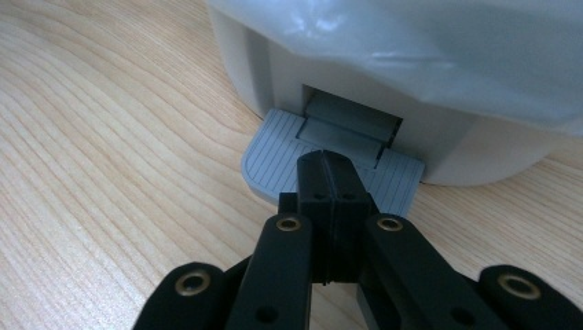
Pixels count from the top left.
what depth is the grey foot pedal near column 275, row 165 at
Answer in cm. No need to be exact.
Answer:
I'd estimate 12 cm.
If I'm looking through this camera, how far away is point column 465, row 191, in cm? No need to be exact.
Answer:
It's roughly 13 cm from the lens.
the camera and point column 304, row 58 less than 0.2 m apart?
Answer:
Yes.
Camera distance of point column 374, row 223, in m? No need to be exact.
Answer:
About 0.07 m from the camera.
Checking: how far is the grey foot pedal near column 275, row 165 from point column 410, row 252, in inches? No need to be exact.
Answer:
It's about 3 in.
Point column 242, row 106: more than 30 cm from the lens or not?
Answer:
No.
